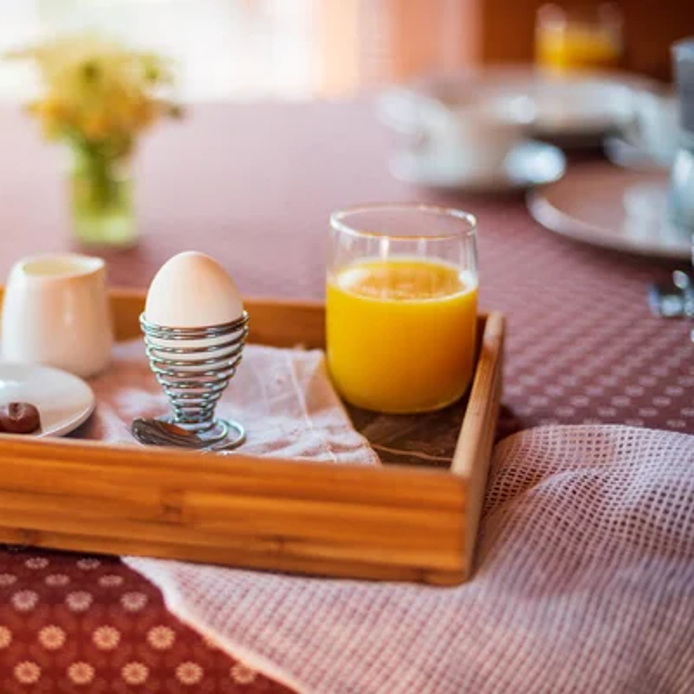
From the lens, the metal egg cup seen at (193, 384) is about 32.5 inches away.
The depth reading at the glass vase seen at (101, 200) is 48.1 inches.
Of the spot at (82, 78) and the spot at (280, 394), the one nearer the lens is the spot at (280, 394).
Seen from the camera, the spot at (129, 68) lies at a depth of 46.7 inches.
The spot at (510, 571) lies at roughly 29.4 inches from the camera.
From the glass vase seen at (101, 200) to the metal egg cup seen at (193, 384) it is 16.3 inches.
